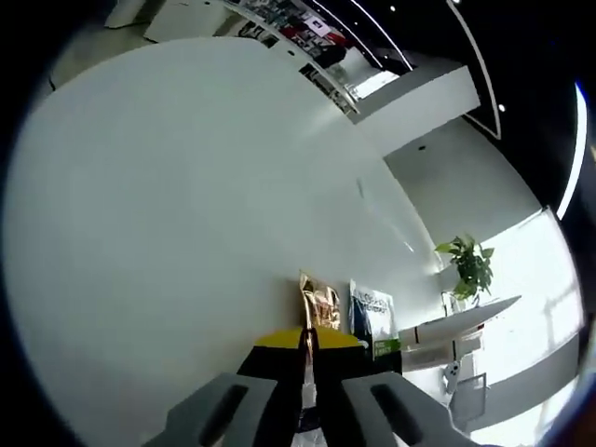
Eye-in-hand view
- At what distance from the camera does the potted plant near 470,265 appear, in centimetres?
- 73.4 centimetres
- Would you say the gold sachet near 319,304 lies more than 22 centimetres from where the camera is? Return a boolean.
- false
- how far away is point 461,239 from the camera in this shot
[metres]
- 0.823 metres
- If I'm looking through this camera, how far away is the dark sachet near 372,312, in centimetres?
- 19.5 centimetres
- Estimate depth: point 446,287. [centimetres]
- 80.1 centimetres
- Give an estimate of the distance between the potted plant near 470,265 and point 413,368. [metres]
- 0.885 metres
